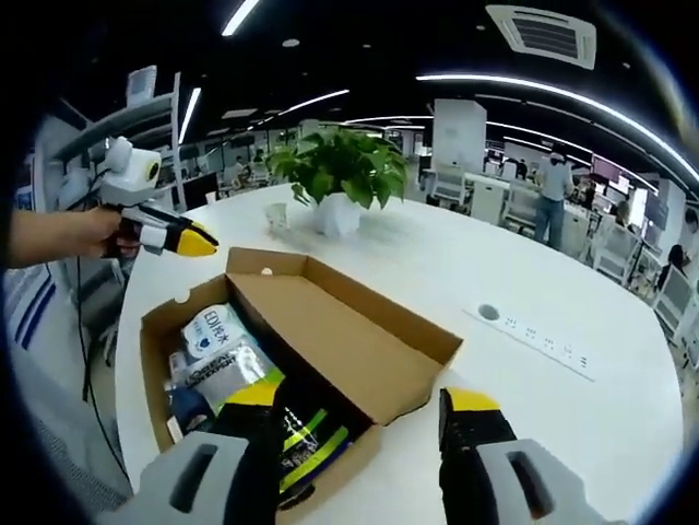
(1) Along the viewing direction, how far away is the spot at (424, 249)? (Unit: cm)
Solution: The spot at (424, 249) appears at a camera distance of 57.4 cm.
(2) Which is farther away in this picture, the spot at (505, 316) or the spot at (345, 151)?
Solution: Comparing the spot at (505, 316) with the spot at (345, 151), the object at greater depth is the spot at (345, 151).
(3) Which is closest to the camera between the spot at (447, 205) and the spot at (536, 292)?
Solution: Between the spot at (447, 205) and the spot at (536, 292), the lens is nearest to the spot at (536, 292).
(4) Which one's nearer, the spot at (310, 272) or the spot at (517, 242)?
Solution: Of the spot at (310, 272) and the spot at (517, 242), the one in front from the camera's view is the spot at (310, 272).
